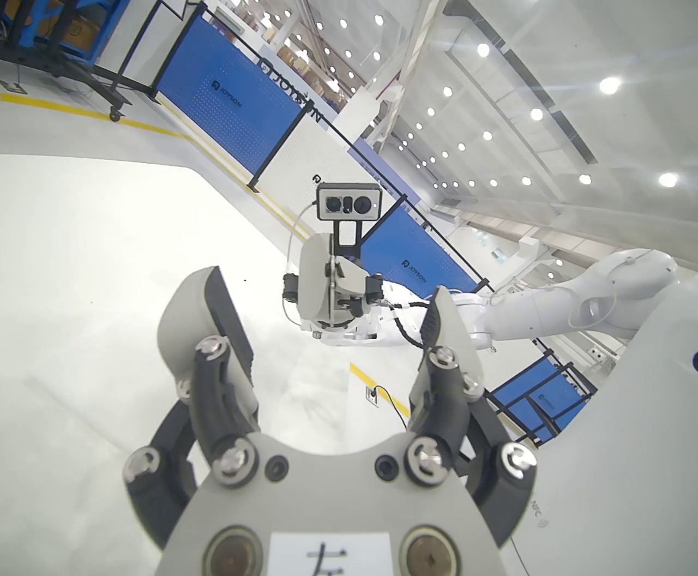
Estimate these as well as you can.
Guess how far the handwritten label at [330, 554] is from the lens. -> The depth is 4.7 centimetres.
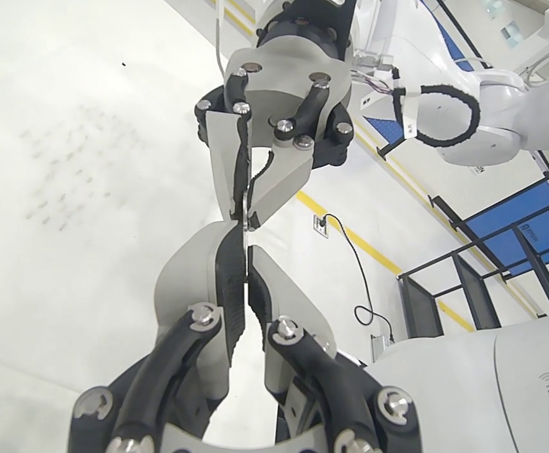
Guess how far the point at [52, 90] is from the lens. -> The depth is 26.3 centimetres.
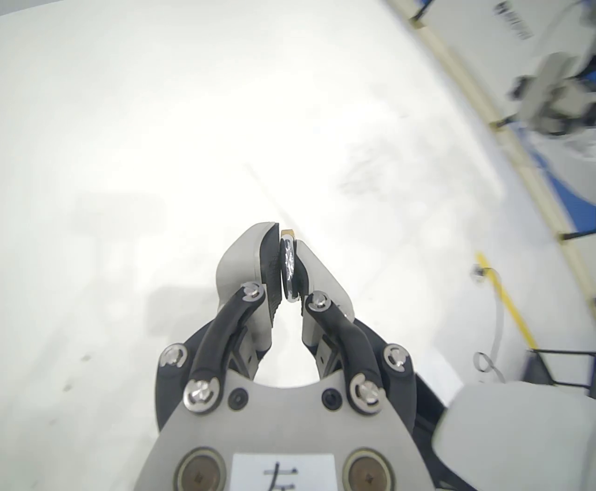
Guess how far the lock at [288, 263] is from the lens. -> The depth is 11.2 centimetres.
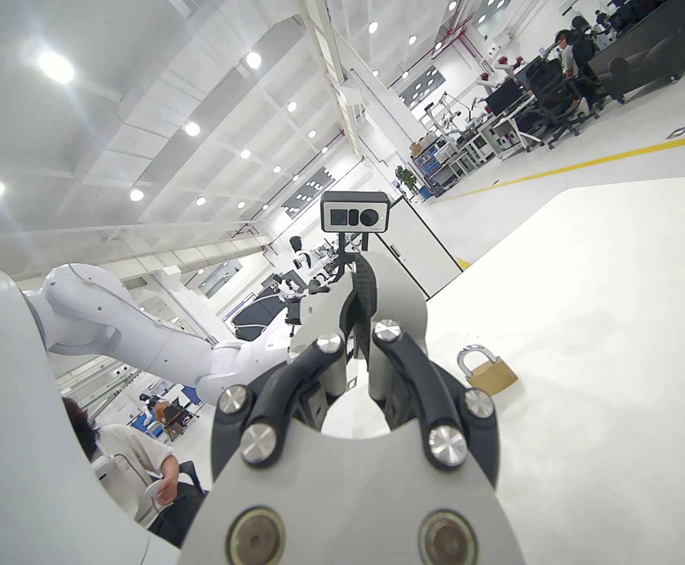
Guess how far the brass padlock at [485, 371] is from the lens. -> The depth is 27.5 centimetres.
